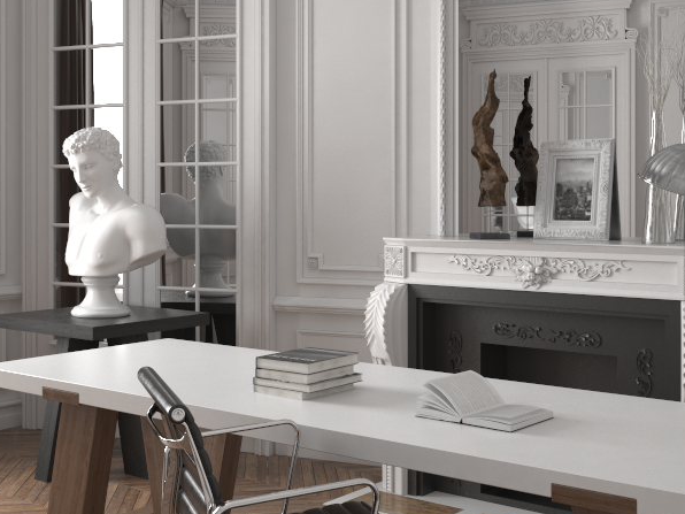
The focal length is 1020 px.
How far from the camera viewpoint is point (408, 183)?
5004 millimetres

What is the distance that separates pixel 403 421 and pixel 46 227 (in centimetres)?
363

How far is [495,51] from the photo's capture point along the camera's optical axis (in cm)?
467

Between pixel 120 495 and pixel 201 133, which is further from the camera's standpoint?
pixel 201 133

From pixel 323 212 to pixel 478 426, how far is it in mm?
2710

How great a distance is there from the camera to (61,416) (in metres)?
3.28

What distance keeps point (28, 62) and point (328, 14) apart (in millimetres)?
1827

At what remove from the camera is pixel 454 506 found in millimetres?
4448

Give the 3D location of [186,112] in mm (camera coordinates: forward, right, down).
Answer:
(5354, -831, -773)

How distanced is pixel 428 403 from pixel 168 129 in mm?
3148

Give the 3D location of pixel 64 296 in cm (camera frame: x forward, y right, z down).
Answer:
(569, -157, 22)

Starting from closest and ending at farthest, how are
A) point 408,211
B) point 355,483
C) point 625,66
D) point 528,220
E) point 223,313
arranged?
point 355,483, point 625,66, point 528,220, point 408,211, point 223,313

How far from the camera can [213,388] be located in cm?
305

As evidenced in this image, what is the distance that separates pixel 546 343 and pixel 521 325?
0.13 m

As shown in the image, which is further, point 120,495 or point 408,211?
point 408,211

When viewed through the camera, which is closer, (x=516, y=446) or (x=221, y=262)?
(x=516, y=446)

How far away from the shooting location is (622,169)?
4.36m

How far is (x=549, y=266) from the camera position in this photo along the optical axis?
13.7 feet

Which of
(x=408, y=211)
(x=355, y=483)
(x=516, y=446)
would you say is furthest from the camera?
(x=408, y=211)

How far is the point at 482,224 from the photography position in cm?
476

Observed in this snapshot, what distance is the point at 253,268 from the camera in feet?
17.3

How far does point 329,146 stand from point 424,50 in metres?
0.68

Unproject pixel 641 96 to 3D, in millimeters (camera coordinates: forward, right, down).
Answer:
(4292, 1246, -673)
